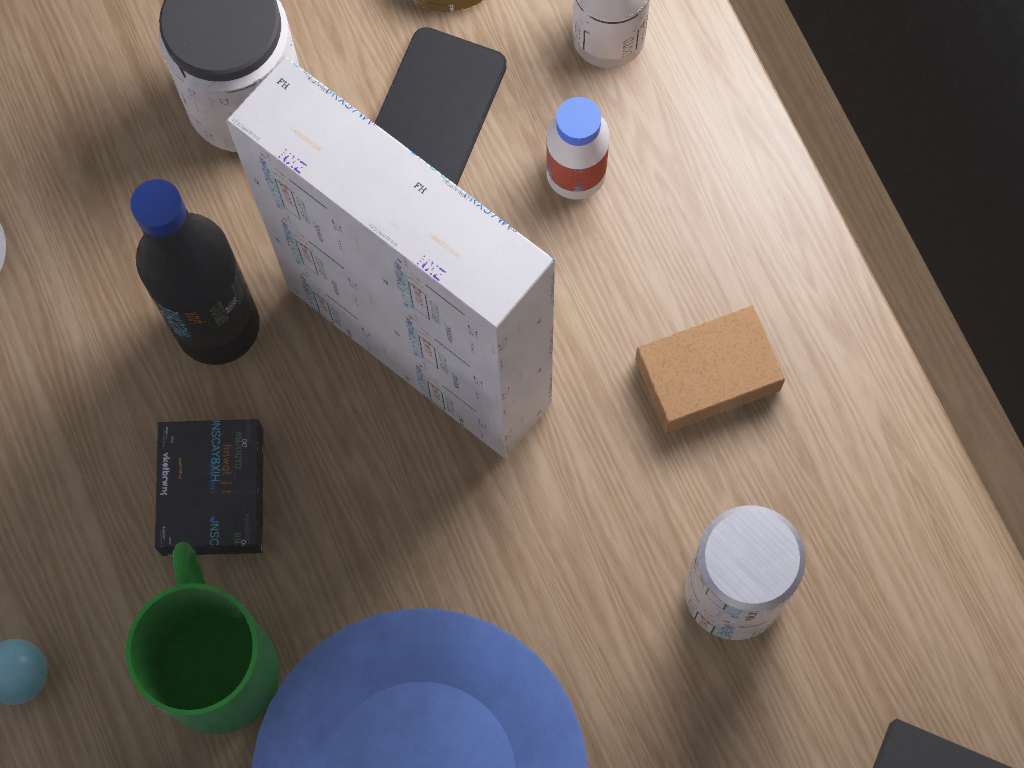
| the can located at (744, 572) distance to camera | 1.21 meters |
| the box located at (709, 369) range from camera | 1.34 meters |
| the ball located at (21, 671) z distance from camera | 1.28 meters |
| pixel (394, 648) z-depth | 1.31 meters |
